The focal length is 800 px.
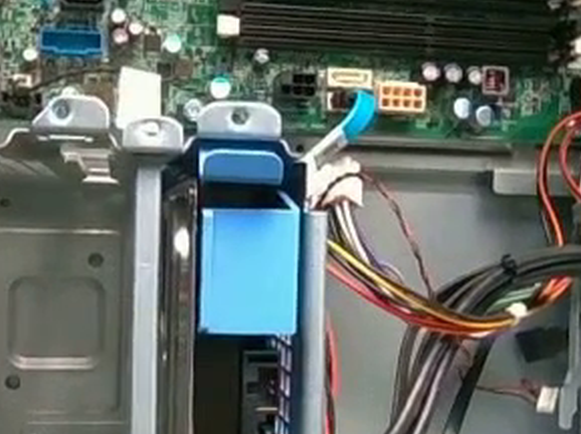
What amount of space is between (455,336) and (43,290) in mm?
158

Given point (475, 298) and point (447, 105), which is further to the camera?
point (447, 105)

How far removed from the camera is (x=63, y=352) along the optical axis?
31.0 centimetres

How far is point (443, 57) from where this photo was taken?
1.059ft

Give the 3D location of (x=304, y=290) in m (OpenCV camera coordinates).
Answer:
(0.003, 0.016, 0.176)

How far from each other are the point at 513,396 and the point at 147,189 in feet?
0.784

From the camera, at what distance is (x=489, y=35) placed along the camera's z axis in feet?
1.072

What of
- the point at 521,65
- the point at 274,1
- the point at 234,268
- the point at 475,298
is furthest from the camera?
the point at 521,65

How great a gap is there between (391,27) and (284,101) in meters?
0.052

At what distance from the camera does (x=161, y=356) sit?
17.2cm

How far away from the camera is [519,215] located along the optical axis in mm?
350

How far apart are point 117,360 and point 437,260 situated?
0.459 feet

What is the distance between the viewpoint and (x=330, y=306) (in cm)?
33.6

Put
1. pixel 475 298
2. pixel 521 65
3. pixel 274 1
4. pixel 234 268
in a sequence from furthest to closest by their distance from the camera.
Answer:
pixel 521 65
pixel 274 1
pixel 475 298
pixel 234 268

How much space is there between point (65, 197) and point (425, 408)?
0.157m

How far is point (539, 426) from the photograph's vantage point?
0.353 metres

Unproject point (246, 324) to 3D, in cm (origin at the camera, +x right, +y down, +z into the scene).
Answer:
(-0.9, 2.2, 16.6)

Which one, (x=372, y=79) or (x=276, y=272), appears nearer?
(x=276, y=272)

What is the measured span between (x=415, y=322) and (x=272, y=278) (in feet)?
0.390

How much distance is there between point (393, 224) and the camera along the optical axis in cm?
33.9

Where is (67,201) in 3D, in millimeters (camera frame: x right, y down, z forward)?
(-88, -6, 309)

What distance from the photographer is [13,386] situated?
0.305 meters

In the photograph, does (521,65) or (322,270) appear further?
(521,65)
